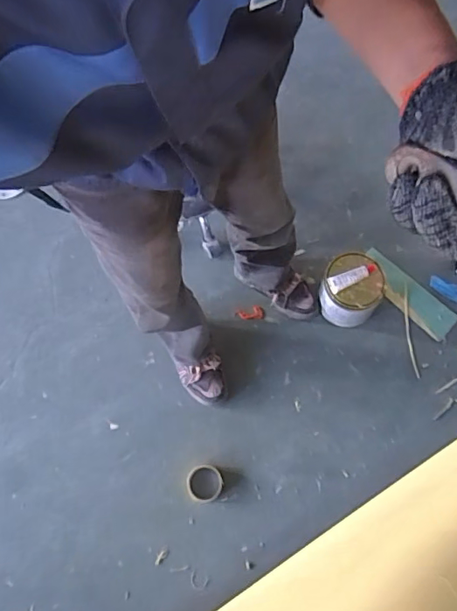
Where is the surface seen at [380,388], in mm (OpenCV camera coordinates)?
(404, 220, 1335)

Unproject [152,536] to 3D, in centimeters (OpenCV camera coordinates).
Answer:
(-18.3, 55.9, 123.7)

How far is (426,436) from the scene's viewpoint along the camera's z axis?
1263 millimetres

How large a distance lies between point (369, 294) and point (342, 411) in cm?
31.3

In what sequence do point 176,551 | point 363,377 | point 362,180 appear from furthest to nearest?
point 362,180, point 363,377, point 176,551

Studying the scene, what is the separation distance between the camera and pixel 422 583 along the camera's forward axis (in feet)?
1.159

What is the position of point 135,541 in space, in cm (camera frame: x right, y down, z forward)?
(-22.3, 57.0, 123.6)

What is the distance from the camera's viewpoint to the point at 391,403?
1312mm

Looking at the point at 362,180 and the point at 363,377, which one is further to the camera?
the point at 362,180

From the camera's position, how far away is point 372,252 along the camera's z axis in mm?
1475

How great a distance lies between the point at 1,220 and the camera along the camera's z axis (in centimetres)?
152.9

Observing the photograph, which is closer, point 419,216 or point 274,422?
point 419,216

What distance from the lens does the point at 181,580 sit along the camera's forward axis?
46.88 inches

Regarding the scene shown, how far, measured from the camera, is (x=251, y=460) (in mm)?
1280

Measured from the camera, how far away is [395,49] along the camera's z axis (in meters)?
0.343

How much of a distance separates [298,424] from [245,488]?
0.675 ft

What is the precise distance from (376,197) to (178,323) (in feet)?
2.539

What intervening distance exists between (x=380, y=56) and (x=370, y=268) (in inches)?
38.63

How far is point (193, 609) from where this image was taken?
115.4 centimetres

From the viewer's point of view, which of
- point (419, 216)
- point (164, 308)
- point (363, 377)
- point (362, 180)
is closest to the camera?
point (419, 216)

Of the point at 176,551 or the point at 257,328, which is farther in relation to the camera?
the point at 257,328

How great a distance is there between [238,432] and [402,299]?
579mm

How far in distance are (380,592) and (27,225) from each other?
4.674 ft
